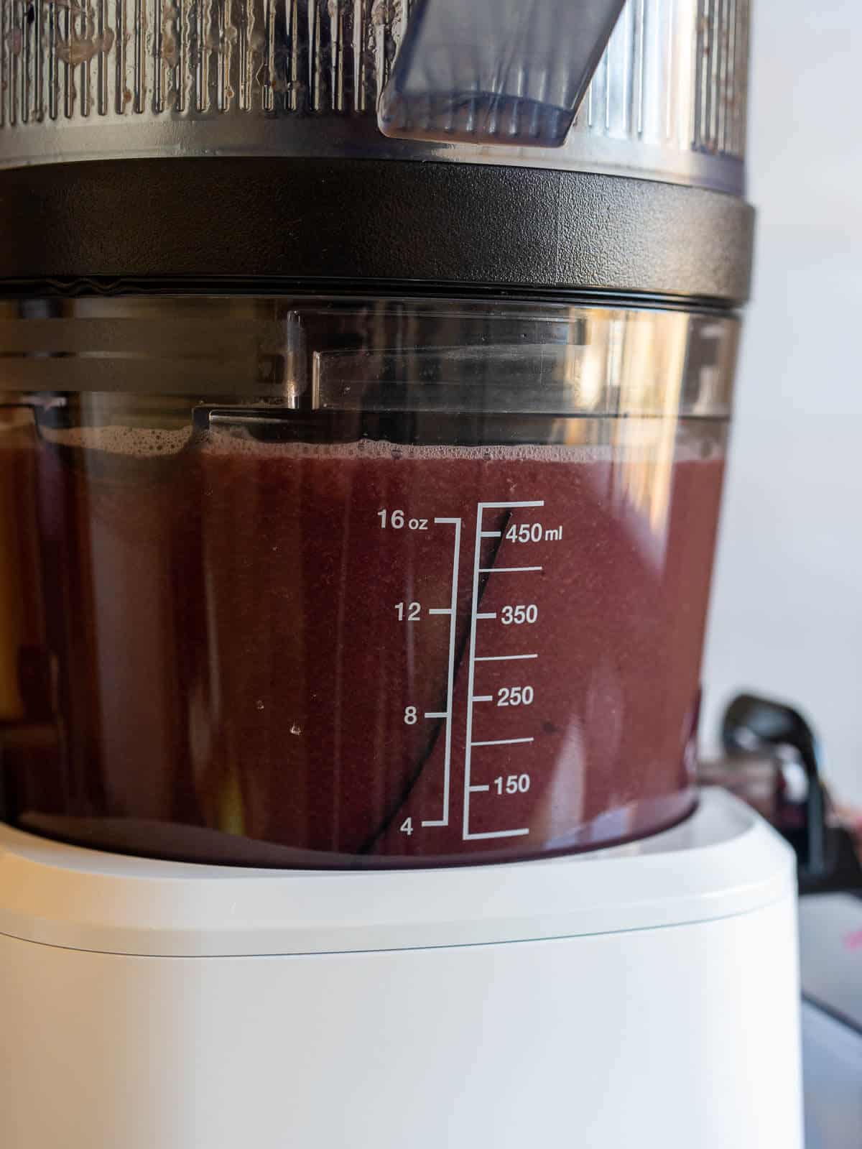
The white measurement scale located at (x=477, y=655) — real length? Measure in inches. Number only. 2.2
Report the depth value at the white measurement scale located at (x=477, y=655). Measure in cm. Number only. 30.8
